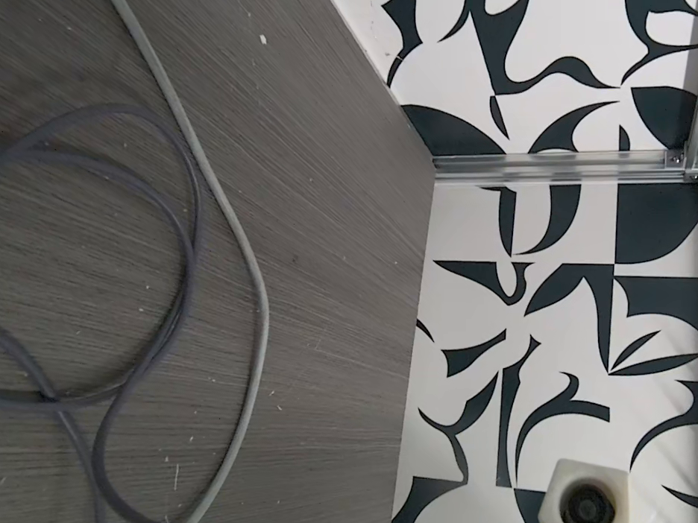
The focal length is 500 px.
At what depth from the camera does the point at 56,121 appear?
32.6 cm

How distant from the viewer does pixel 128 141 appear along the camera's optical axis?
0.37 meters

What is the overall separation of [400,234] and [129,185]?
1.337 ft

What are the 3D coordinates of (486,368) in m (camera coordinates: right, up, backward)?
(0.216, -0.157, -0.755)

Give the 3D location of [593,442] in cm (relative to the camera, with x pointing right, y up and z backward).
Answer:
(34.9, -24.5, -64.1)

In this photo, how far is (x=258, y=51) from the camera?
47.1 centimetres

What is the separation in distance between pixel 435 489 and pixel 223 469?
1.387ft

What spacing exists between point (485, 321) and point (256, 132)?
0.47 m

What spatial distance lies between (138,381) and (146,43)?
199 millimetres

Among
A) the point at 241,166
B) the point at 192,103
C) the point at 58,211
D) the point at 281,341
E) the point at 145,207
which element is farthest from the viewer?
the point at 281,341

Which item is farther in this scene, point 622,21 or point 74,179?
point 622,21

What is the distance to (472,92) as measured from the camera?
0.71 metres

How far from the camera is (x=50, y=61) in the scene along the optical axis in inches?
13.05

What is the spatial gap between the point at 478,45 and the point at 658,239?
0.38 metres

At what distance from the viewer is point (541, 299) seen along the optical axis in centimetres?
74.5

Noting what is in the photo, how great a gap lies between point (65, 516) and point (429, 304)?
58.6cm

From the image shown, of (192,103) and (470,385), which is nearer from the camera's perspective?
(192,103)

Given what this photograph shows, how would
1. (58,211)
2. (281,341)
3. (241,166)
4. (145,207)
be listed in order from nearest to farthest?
(58,211)
(145,207)
(241,166)
(281,341)

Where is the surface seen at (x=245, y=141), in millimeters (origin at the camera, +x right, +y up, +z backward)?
(-74, 88, -456)

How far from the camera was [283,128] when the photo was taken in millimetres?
499

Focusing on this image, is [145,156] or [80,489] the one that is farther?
[145,156]

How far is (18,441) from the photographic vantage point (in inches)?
12.28

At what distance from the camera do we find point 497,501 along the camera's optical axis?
2.253ft
